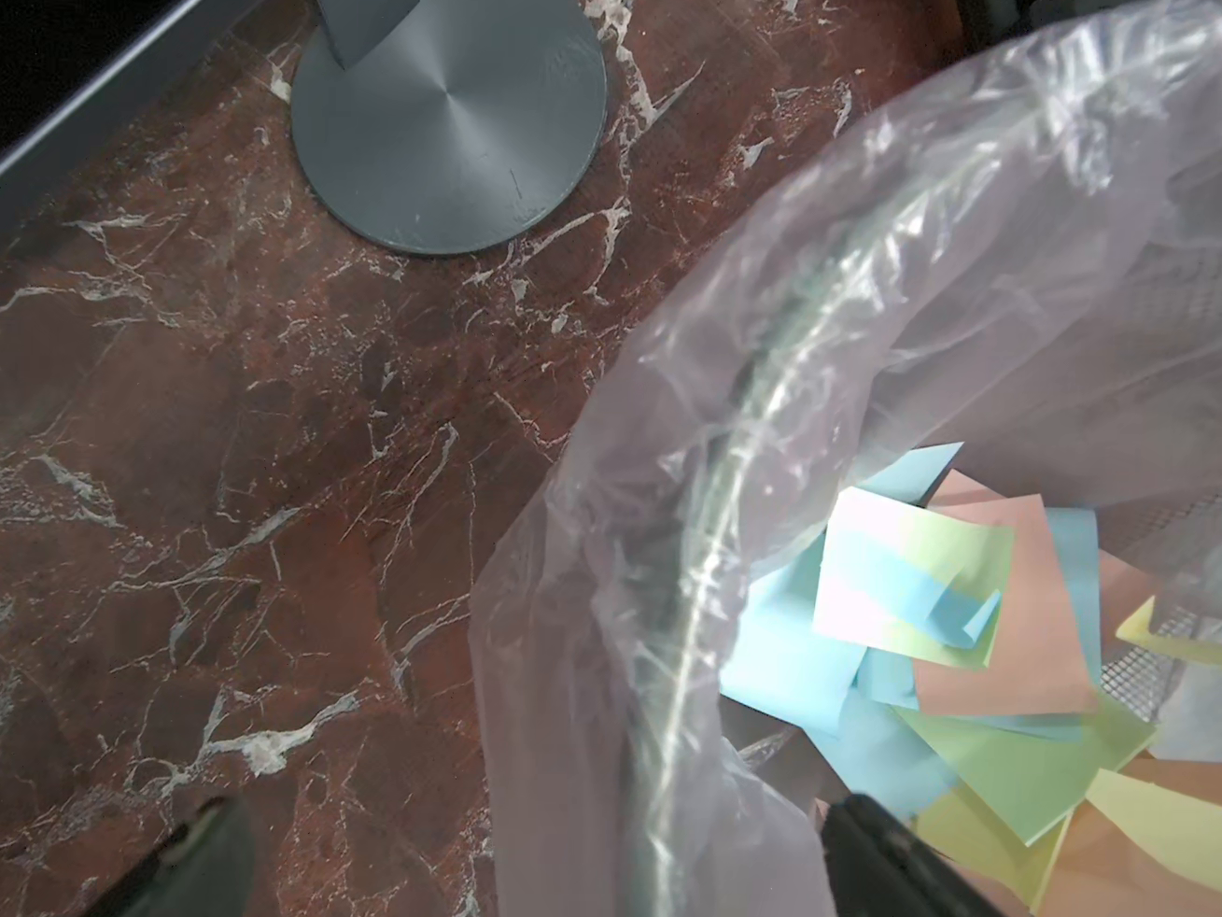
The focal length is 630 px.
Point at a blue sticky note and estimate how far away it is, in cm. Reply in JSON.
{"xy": [877, 754], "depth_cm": 24.0}
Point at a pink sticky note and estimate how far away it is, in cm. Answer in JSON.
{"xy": [1032, 680], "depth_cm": 21.3}
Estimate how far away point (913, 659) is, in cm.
23.2
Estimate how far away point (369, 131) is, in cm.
38.8
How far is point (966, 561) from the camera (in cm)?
23.4
